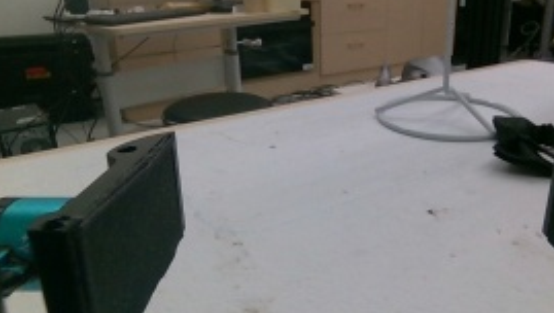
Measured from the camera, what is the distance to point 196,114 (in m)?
1.239

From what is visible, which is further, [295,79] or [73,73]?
[295,79]

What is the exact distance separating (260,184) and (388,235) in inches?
4.07

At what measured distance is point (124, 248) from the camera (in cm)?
7.6

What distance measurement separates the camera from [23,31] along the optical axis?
106.49 inches

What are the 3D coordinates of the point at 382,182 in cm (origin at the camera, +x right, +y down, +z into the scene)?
(7.3, 1.8, 30.3)

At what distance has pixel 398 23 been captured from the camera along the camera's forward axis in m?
3.136

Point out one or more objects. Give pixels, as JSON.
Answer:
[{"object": "black bow tie", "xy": [542, 141]}]

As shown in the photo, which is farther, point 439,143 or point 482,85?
point 482,85

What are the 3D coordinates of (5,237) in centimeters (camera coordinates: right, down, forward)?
(-4.3, 1.3, 7.6)

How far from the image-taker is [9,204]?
80 mm

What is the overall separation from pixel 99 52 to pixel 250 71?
126.6 cm

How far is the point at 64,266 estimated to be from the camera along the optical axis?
64 mm

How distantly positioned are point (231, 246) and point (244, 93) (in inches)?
47.26

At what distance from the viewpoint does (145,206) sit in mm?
83

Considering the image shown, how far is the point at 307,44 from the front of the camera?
295.9 centimetres

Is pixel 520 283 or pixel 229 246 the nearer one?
pixel 520 283

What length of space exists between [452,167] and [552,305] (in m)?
0.145
